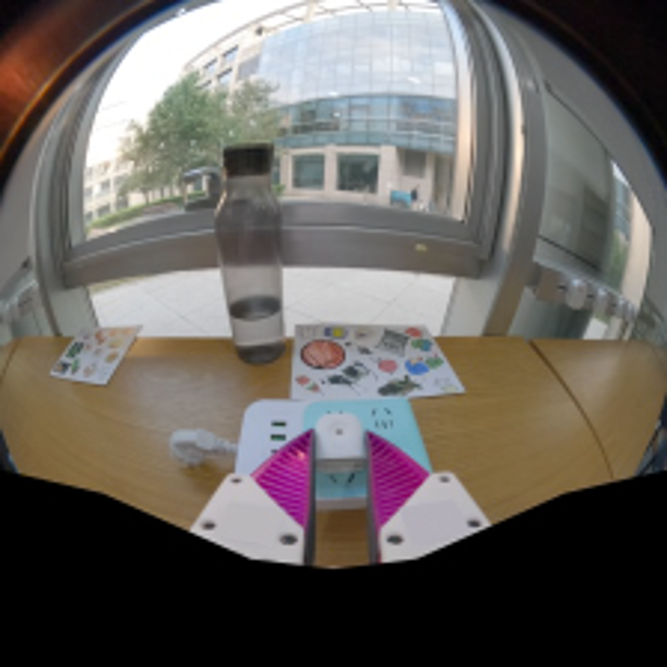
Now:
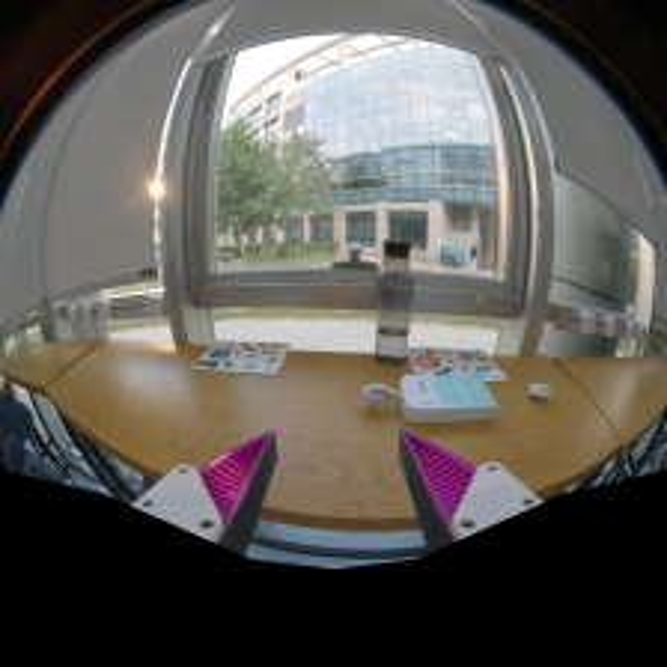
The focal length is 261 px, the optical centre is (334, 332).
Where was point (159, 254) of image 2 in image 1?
[30, 240]
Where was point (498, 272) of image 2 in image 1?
[454, 208]
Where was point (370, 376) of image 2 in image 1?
[217, 388]
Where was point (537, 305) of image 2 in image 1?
[516, 263]
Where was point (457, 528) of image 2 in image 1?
on the gripper
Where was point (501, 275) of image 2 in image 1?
[459, 212]
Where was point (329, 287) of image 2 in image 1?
[177, 240]
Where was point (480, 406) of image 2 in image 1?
hidden
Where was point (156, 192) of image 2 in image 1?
out of view
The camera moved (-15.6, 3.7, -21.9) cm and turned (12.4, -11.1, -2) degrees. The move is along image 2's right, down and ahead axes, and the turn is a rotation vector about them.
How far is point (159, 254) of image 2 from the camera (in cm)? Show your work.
Match in image 1: (30, 240)
Lens distortion: too large to triangulate
Depth by eye ≈ 55.9 cm
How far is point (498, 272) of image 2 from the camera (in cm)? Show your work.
Match in image 1: (454, 208)
Lens distortion: too large to triangulate
Depth by eye ≈ 59.2 cm
